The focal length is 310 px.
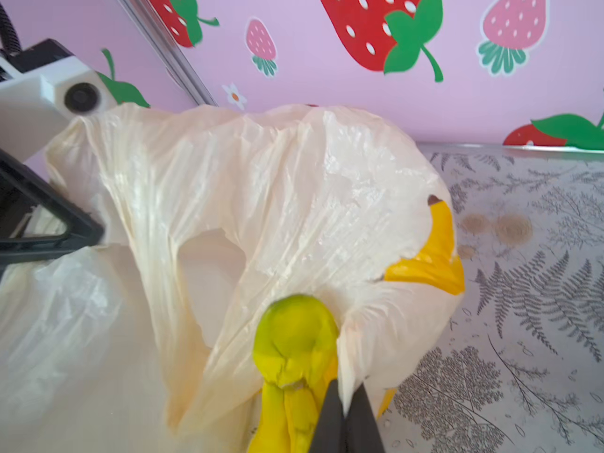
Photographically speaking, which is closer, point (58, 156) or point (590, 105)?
point (58, 156)

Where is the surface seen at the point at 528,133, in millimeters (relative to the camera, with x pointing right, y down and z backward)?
(313, -120, -389)

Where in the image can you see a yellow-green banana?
(292,349)

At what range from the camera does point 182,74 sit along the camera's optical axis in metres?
0.734

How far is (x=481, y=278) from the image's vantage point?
1.020ft

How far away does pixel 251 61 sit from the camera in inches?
24.19

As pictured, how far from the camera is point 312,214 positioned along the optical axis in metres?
0.172

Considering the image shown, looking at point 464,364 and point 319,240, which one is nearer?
point 319,240

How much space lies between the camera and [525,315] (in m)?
0.271

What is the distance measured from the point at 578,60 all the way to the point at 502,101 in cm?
8.9

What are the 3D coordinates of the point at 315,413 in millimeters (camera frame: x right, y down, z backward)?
(6, 69, -127)

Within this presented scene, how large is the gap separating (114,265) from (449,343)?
0.281 metres

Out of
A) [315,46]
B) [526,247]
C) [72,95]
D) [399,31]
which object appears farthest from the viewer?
[315,46]

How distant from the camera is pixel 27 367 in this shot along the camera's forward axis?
18.8 cm

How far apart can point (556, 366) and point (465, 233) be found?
0.504 ft

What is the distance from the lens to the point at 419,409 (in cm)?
27.2

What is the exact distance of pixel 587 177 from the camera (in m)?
0.316

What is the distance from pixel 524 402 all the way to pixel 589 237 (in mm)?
173
